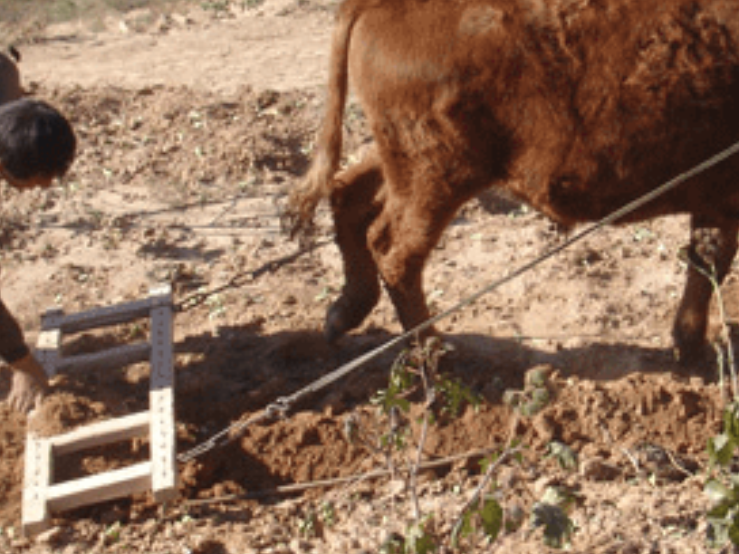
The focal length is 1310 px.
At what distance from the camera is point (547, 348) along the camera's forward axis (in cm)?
571

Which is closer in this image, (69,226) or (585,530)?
(585,530)

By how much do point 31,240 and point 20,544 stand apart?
264cm

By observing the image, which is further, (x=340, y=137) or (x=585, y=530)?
(x=340, y=137)

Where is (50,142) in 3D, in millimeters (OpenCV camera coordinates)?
(-1031, -441, 4396)

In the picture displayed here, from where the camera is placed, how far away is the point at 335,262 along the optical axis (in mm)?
6658

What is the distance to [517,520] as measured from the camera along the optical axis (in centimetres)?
373

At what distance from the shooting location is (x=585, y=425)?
5.01 metres

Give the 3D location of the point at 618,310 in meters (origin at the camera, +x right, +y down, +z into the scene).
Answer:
(1.14, 0.16, 5.97)

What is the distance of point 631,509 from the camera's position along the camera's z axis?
4515mm

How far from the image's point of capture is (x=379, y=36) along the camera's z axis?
487cm

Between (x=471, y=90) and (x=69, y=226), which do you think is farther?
(x=69, y=226)

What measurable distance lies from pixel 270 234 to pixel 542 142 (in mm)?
2488

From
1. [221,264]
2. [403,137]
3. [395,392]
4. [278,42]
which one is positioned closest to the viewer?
[395,392]

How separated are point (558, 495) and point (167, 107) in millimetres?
5592

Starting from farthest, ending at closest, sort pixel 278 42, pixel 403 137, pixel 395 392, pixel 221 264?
pixel 278 42, pixel 221 264, pixel 403 137, pixel 395 392

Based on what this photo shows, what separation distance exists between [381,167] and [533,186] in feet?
2.28

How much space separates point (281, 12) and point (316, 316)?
22.9ft

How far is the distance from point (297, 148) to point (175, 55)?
355cm

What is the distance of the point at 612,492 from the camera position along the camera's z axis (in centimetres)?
466

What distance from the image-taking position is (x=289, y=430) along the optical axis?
509cm

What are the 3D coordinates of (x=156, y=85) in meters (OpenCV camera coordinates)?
(-1.54, -1.40, 9.72)

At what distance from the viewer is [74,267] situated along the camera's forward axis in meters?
6.71
